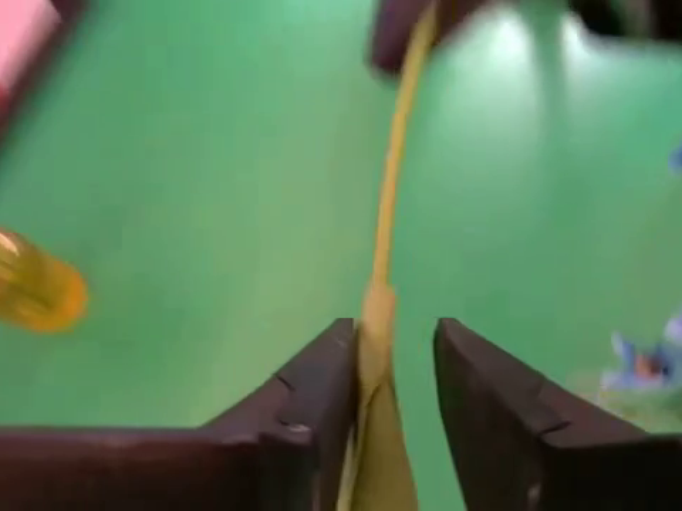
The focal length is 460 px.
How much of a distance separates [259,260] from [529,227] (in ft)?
0.846

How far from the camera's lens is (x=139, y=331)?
0.396 metres

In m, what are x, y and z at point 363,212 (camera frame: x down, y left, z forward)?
(-0.041, -0.021, 0.438)

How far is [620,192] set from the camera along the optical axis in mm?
454

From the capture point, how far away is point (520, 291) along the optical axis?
1.369ft

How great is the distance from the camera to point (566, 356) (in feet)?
1.309

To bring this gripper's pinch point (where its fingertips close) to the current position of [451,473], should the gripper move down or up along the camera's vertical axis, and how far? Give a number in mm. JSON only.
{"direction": "down", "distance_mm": 156}

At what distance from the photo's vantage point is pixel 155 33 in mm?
498

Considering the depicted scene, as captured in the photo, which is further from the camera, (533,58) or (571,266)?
(533,58)

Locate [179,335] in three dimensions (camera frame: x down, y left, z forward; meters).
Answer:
(0.069, 0.137, 0.395)

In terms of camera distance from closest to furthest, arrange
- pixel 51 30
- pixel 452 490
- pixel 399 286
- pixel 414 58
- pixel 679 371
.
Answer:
pixel 414 58 < pixel 679 371 < pixel 452 490 < pixel 399 286 < pixel 51 30

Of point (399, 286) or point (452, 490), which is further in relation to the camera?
point (399, 286)

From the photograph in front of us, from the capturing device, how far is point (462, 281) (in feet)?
1.374

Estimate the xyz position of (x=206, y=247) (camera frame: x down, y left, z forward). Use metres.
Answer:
(-0.007, 0.122, 0.422)

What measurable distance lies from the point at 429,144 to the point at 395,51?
1.099ft

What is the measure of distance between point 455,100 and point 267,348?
0.317m

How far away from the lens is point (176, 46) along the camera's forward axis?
19.46 inches

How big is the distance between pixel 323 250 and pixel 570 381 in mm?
247

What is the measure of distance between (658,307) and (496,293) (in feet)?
0.507

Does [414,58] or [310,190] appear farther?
[310,190]

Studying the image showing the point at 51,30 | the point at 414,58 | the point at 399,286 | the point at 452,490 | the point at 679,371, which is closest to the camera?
the point at 414,58

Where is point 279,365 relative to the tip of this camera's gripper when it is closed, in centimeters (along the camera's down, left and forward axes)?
(7.3, 6.5, 28.1)

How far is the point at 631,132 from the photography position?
476mm

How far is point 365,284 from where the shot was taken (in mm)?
415

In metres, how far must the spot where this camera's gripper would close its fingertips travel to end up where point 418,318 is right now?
0.305

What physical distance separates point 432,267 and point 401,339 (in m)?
0.074

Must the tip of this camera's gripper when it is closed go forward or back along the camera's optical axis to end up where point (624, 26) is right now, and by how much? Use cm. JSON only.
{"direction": "forward", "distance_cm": 7.5}
